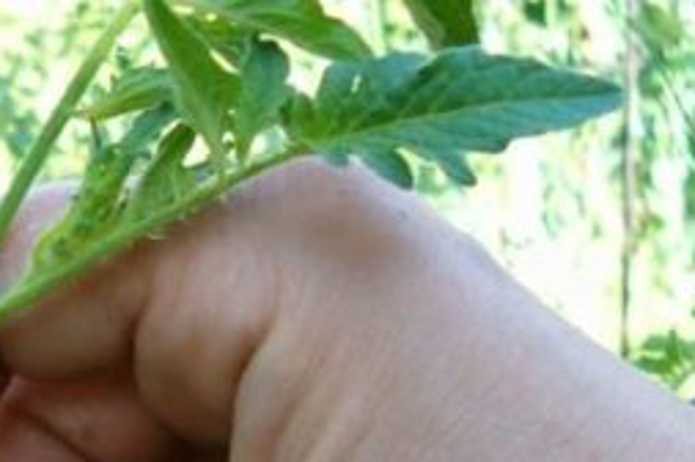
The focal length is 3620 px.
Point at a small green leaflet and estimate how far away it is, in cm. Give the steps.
Position in the image: (440, 108)
Edge pixels: (289, 122), (616, 92)
Apparent span = √((616 − 289)² + (122 − 92)²) = 328 px
Actual span ≈ 3.7 cm
Distance = focal length × actual span / apparent span = 3620 × 3.7 / 328 = 40.8 cm
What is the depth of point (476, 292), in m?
0.43
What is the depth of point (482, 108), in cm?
41.1
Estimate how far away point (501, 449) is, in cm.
42.5
